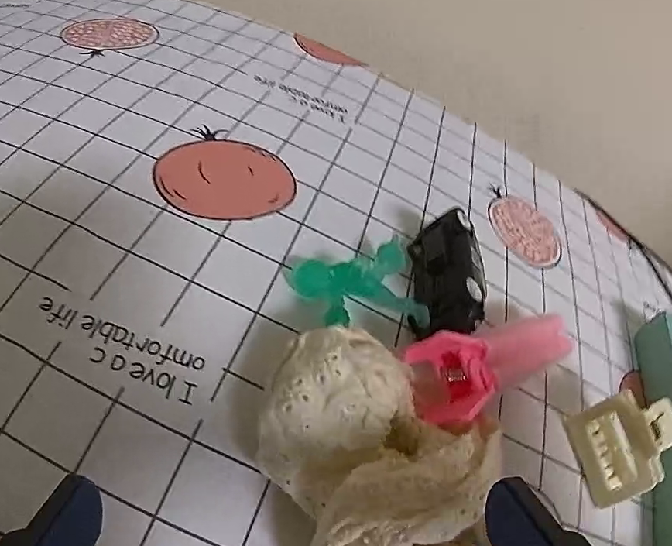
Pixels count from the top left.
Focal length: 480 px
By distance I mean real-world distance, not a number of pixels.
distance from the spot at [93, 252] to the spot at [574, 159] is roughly 448 millimeters
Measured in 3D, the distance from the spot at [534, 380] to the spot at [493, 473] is 104 millimeters.
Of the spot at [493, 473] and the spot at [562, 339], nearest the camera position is the spot at [493, 473].
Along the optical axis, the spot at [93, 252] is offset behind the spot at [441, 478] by 49 millimeters.
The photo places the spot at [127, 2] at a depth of 328 millimeters.
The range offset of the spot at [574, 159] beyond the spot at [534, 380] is 217 millimeters.
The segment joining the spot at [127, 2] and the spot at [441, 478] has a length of 407 millimeters.
